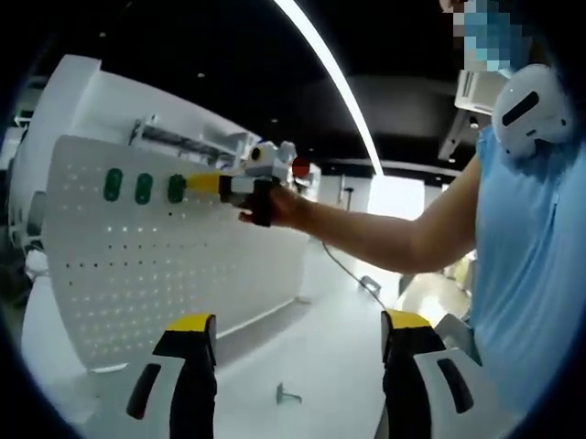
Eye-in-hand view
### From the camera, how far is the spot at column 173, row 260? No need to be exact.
approx. 27 cm

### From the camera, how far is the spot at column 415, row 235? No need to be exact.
approx. 24 cm

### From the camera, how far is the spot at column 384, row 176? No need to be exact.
approx. 527 cm

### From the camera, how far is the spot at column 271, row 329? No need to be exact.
approx. 46 cm

